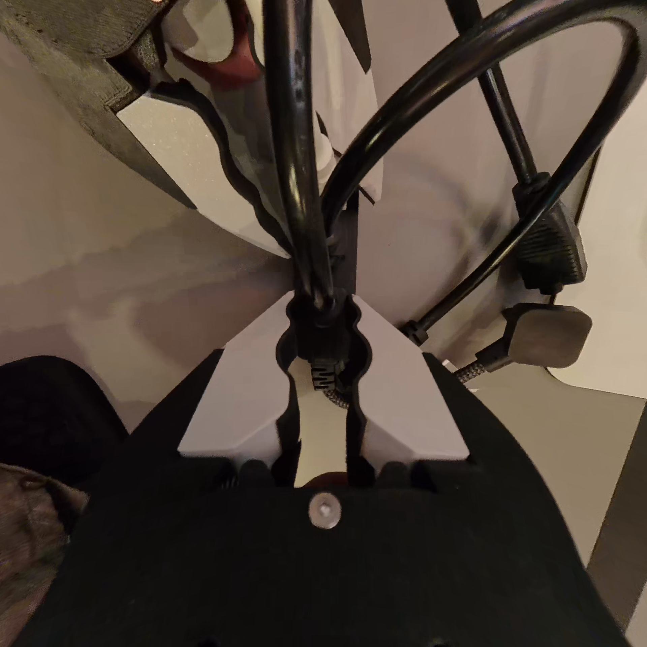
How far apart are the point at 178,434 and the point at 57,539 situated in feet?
0.475

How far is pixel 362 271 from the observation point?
18.4 cm

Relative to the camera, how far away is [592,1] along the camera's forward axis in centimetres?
5.7

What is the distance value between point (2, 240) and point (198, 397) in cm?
23.3

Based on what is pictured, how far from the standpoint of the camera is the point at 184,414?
0.234ft

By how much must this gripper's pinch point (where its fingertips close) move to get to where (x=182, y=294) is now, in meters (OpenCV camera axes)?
(-0.099, -0.006, 0.038)

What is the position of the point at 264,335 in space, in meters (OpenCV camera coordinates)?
(-0.022, 0.004, 0.101)

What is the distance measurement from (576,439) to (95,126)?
321 mm

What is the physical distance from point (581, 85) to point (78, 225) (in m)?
0.331

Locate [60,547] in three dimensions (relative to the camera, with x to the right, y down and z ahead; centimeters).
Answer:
(-13.0, 11.0, 13.4)

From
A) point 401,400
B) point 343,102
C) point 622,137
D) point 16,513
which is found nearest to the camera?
point 401,400

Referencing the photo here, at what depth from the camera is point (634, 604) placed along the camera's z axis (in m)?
0.214

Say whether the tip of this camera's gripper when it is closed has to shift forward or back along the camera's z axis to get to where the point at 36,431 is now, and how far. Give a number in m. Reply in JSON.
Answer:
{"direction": "forward", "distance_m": 0.037}

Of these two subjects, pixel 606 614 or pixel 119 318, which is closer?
pixel 606 614

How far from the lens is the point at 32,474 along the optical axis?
0.559 feet

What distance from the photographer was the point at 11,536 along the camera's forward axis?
12.5 cm

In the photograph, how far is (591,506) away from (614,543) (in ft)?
0.123

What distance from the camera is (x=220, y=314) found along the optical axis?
0.192 meters

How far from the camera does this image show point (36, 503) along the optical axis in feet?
0.468

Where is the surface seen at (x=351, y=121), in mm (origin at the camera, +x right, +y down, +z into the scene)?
(11, -80, 108)

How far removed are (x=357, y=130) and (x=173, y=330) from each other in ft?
0.558

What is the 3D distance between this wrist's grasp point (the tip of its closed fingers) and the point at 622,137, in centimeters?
20.2

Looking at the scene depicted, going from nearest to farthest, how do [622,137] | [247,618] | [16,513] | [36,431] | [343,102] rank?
1. [247,618]
2. [343,102]
3. [16,513]
4. [622,137]
5. [36,431]

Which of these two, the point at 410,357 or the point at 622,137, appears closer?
the point at 410,357

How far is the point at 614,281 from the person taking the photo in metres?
0.174

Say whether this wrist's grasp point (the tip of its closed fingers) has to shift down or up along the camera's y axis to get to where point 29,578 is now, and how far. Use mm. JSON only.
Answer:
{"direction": "down", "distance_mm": 123}

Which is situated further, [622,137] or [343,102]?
[622,137]
